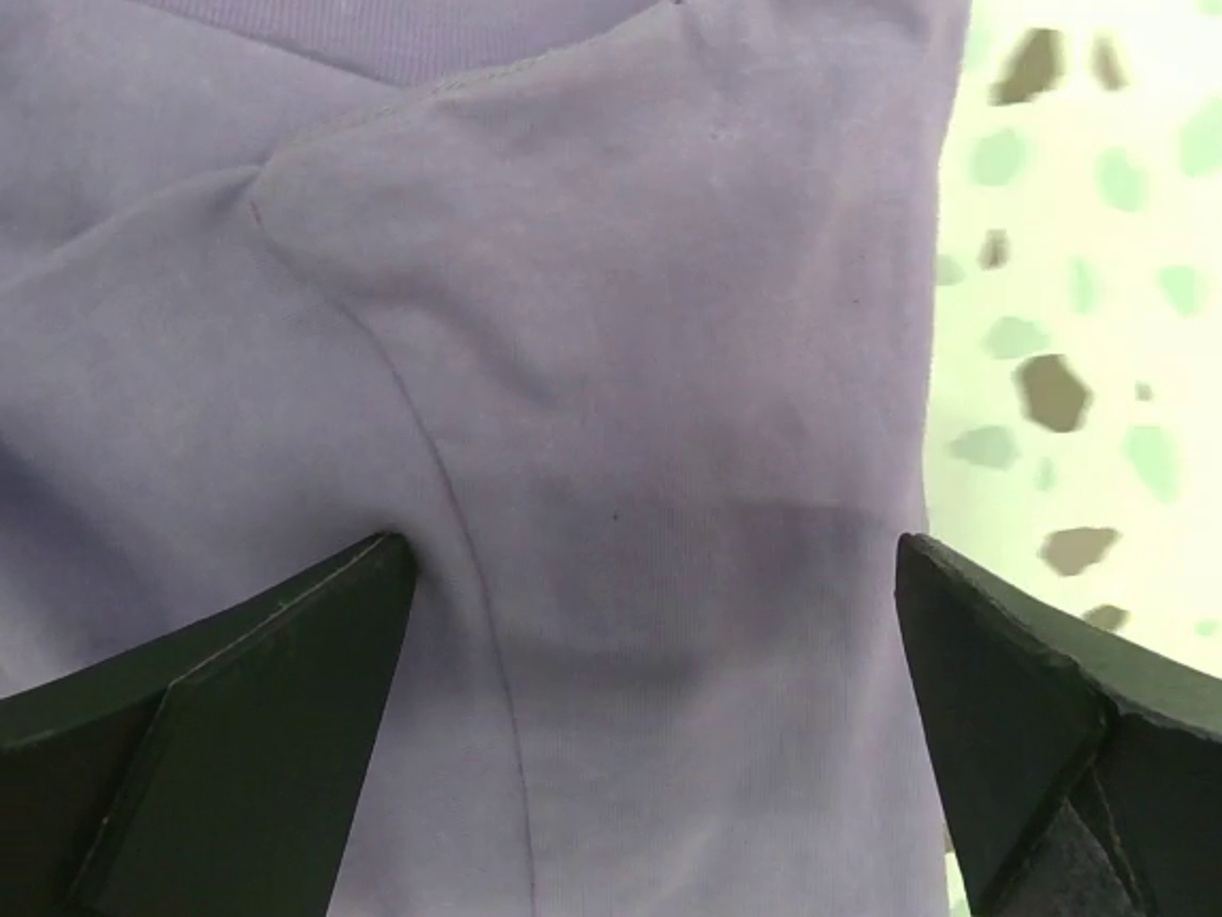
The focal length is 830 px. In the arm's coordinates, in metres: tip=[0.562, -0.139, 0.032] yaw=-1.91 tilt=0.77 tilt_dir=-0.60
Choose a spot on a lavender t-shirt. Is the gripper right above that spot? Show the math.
Lavender t-shirt: at (538, 282)
Going straight down, the gripper lands at: (646, 544)
Offset right in the picture ~ -0.019 m
Offset up in the picture ~ 0.046 m
Picture right, in the arm's axes = (cos(yaw), sin(yaw)) = (cos(-1.91), sin(-1.91)) = (-0.333, -0.943)
Picture up, in the arm's axes = (-sin(yaw), cos(yaw)) = (0.943, -0.333)
Move = offset right * picture right + offset up * picture up = -0.019 * (-0.333, -0.943) + 0.046 * (0.943, -0.333) = (0.050, 0.003) m
New position = tip + move = (0.562, -0.139) + (0.050, 0.003) = (0.612, -0.136) m
Distance to move = sqrt(0.050**2 + 0.003**2) = 0.050 m
Lined up (within 0.02 m)? 0.050 >= 0.02, so no
